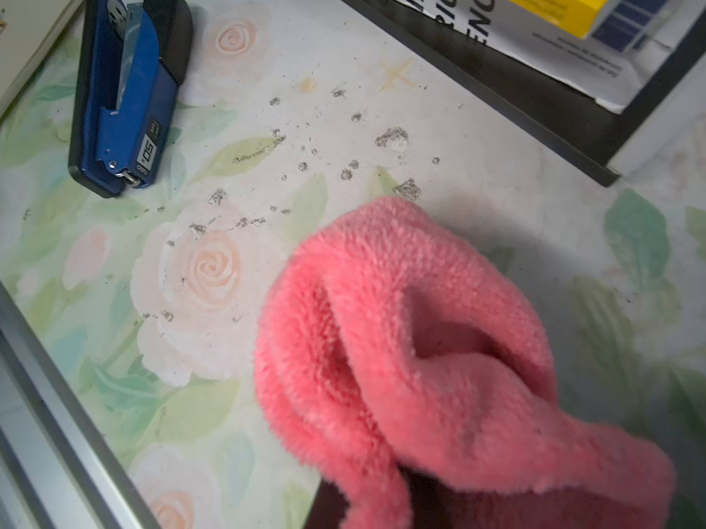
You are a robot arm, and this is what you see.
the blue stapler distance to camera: 0.223 m
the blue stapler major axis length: 0.130 m
